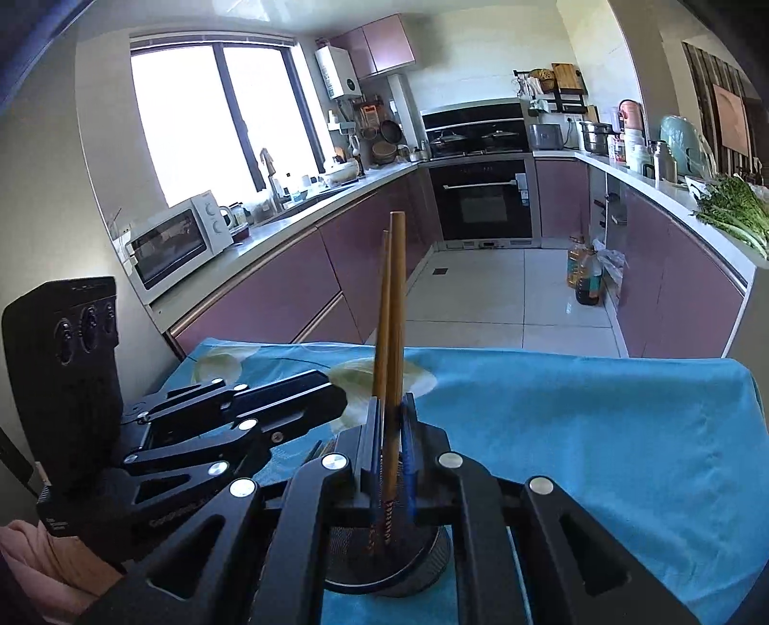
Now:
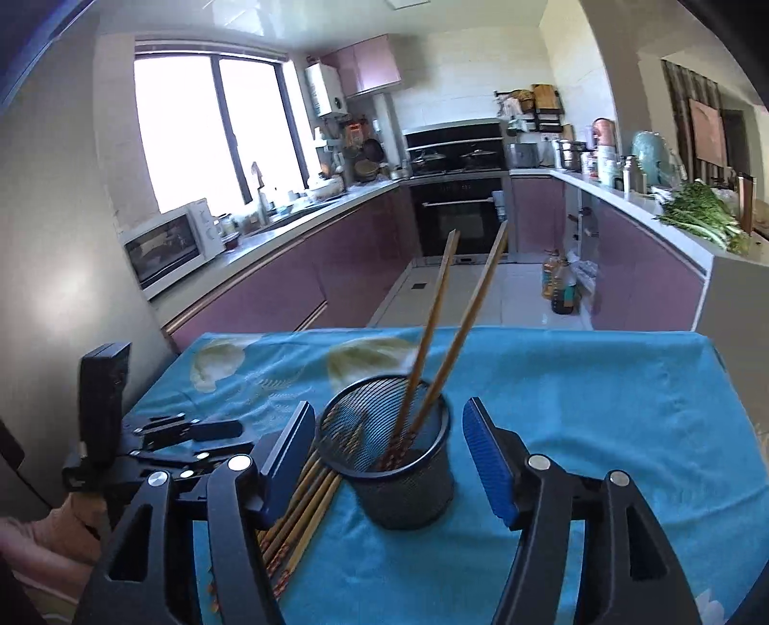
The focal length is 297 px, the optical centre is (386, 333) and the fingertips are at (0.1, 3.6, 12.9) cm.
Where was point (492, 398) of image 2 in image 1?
[510, 443]
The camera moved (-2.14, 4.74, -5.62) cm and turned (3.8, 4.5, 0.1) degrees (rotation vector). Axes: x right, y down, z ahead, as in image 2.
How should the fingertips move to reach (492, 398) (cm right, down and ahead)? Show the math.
In image 1: (510, 443)
Lens distortion: too large to triangulate
Estimated depth ≈ 29.1 cm
Right of the camera ≈ 11.1 cm
Down from the camera ≈ 6.8 cm
From the fingertips = (right, down, depth) - fingertips = (11.1, 6.8, 29.1) - (0.1, 3.6, 12.9) = (11.0, 3.2, 16.2) cm
Between the fingers? no
